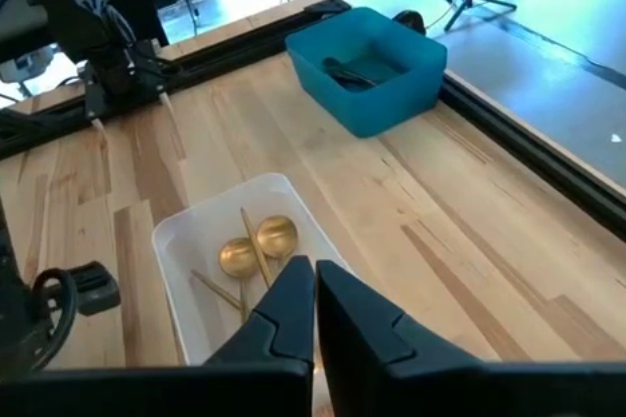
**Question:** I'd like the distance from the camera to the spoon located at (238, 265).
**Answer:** 39.2cm

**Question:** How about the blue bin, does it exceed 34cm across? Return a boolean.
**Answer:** False

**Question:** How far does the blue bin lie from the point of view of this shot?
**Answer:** 58.2cm

